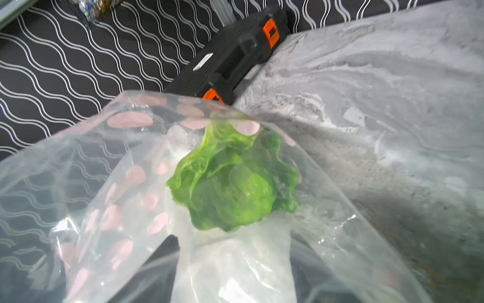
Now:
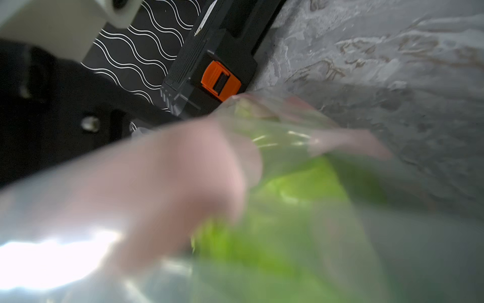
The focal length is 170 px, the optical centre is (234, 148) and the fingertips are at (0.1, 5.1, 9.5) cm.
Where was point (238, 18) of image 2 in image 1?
[226, 68]
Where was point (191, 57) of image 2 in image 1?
[193, 83]
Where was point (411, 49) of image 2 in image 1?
[298, 101]
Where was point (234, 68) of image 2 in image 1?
[222, 95]
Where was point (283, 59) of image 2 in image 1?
[250, 96]
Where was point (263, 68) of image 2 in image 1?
[238, 99]
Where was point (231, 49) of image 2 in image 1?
[222, 85]
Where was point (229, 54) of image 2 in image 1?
[221, 87]
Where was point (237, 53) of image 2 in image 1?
[225, 88]
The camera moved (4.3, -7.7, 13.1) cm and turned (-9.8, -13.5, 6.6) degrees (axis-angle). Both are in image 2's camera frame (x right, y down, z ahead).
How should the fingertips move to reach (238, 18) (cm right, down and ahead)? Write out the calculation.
Match in image 1: (226, 68)
Lens distortion: small
Corrected for the turn = (226, 68) rotated by (9.8, 13.5, -6.6) degrees = (256, 27)
Parallax in x = 256 - 238 = 18 px
Pixels from centre = 256 - 234 = 22 px
Depth = (focal length * move right - pixels from centre * move ahead) / parallax = (170 * 4.3 - 22 * 13.1) / 18 = (731 - 288.2) / 18 = 442.8 / 18 = 24.6 cm
Right of the camera: about 0.5 cm
Down from the camera: about -17.6 cm
From the fingertips = (right, down, depth) - fingertips = (0.5, -17.6, 24.6) - (0.1, 5.1, 9.5) = (0.4, -22.7, 15.1) cm
Is that point where the fingertips would close? no
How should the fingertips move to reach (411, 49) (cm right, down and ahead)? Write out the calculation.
Match in image 1: (298, 101)
Lens distortion: small
Corrected for the turn = (298, 101) rotated by (9.8, 13.5, -6.6) degrees = (347, 47)
Parallax in x = 347 - 411 = -64 px
Pixels from centre = 347 - 234 = 113 px
Depth = (focal length * move right - pixels from centre * move ahead) / parallax = (170 * 4.3 - 113 * 13.1) / (-64) = (731 - 1480.3) / (-64) = -749.3 / (-64) = 11.7 cm
Right of the camera: about 12.2 cm
Down from the camera: about -6.4 cm
From the fingertips = (right, down, depth) - fingertips = (12.2, -6.4, 11.7) - (0.1, 5.1, 9.5) = (12.1, -11.5, 2.2) cm
Is that point where the fingertips would close? no
